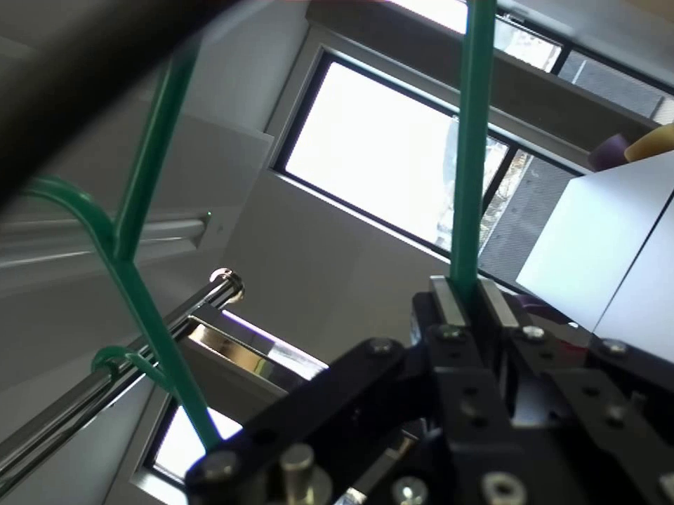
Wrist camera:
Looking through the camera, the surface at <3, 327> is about 4.8 ft away.
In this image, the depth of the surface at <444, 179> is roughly 11.3 ft.
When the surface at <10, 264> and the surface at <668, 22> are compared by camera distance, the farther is the surface at <668, 22>.
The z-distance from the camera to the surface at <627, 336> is 4.6 ft.
